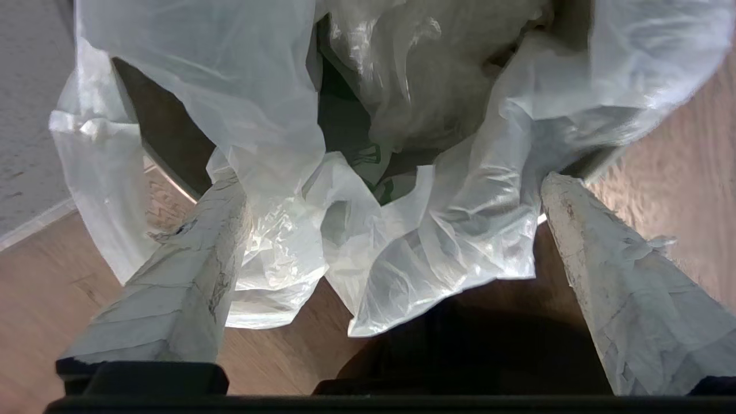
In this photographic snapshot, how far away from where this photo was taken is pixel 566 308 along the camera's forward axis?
0.55 metres

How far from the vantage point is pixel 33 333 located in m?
1.05

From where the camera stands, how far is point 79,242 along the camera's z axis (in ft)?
2.53

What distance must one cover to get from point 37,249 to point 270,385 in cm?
62.3

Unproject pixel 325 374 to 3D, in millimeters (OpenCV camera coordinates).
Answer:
(-101, 380, 844)

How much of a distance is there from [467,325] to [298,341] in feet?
1.29

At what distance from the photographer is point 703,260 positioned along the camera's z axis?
45.7cm

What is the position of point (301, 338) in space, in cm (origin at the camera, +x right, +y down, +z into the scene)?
(-14.3, 27.4, 77.9)

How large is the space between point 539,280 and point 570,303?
2.50 inches

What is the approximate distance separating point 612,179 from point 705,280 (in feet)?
0.67

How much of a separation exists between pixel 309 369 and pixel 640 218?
71.4 cm

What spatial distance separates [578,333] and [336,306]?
1.294ft

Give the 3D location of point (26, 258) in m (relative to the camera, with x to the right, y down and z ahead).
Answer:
(-0.800, 0.117, 0.857)

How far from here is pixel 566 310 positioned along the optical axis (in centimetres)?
55.4

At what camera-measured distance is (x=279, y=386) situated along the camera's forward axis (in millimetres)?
917

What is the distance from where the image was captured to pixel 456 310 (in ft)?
1.93

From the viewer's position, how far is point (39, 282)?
35.52 inches

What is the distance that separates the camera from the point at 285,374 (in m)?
0.89
